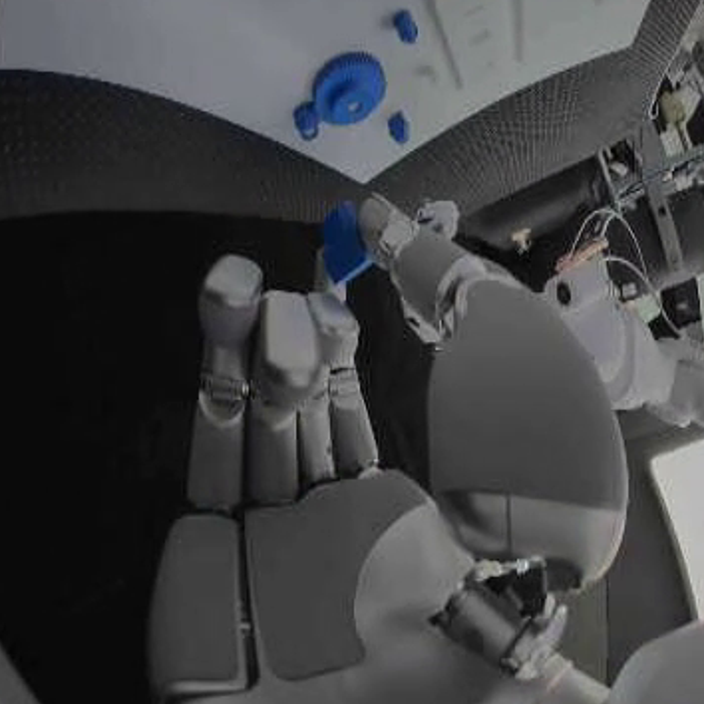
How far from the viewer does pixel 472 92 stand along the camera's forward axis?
8.01 inches

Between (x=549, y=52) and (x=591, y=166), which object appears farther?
(x=591, y=166)

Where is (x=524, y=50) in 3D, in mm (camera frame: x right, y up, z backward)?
(152, 218, -147)

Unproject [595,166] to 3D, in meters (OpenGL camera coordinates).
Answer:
(1.105, 0.664, -0.775)

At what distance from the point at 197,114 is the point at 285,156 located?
0.343 feet

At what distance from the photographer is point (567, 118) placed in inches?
10.18

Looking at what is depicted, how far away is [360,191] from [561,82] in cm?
30.3

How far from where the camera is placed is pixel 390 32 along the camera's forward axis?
13.2 cm

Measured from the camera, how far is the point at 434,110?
8.88 inches

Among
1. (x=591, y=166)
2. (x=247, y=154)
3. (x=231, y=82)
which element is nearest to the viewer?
(x=231, y=82)

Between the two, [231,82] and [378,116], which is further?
[378,116]

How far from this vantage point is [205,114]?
0.156 metres

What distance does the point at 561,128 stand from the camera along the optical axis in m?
0.286

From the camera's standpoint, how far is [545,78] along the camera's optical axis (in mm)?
183

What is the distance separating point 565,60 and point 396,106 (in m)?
0.197

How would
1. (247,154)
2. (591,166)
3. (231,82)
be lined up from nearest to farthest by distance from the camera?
(231,82)
(247,154)
(591,166)

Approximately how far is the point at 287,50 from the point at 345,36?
0.040 m

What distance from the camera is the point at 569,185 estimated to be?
92.7 centimetres

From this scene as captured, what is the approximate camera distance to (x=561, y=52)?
143mm

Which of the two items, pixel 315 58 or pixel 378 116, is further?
pixel 378 116

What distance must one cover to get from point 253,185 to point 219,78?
14.0 centimetres

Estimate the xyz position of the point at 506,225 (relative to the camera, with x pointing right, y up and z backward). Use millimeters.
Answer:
(827, 539, -1224)
